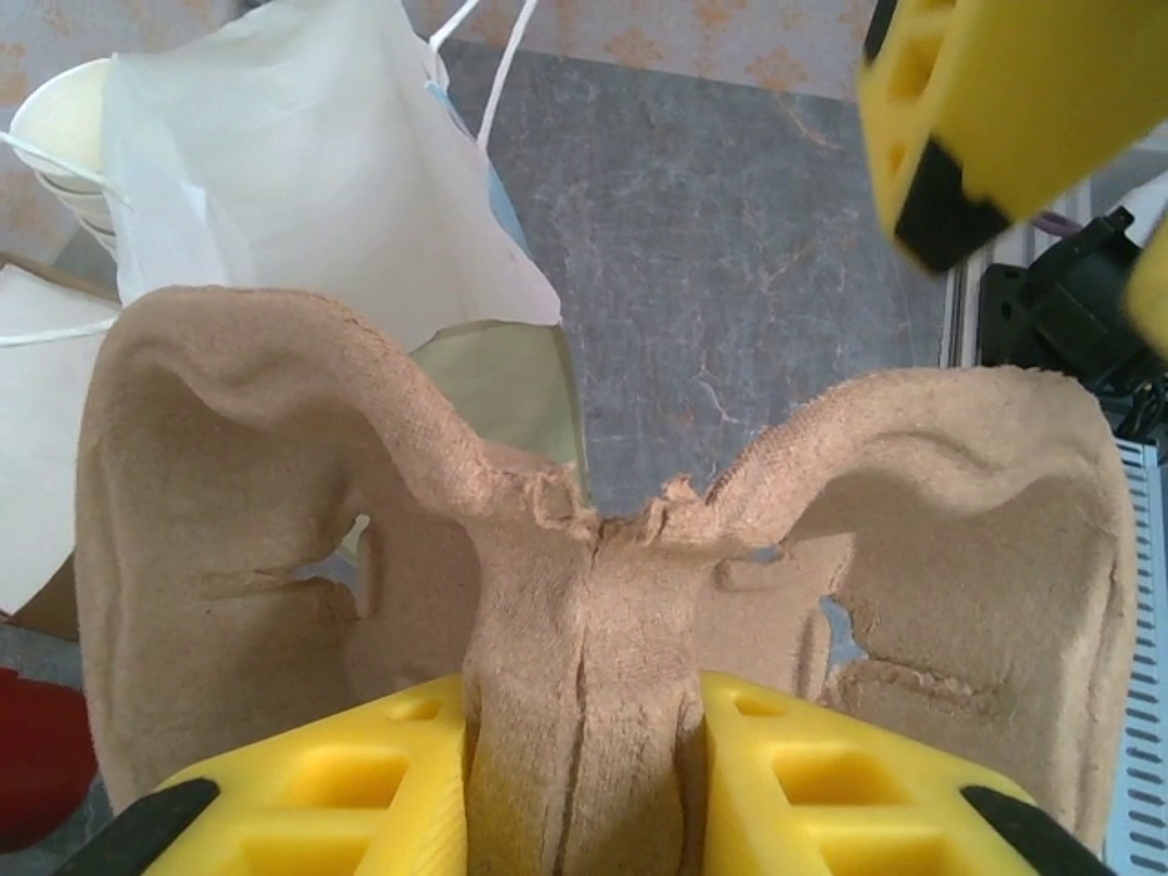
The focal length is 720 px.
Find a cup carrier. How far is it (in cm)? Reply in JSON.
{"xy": [274, 475], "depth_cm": 10.7}
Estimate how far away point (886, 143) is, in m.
0.12
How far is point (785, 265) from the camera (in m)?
0.56
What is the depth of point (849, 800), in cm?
7.1
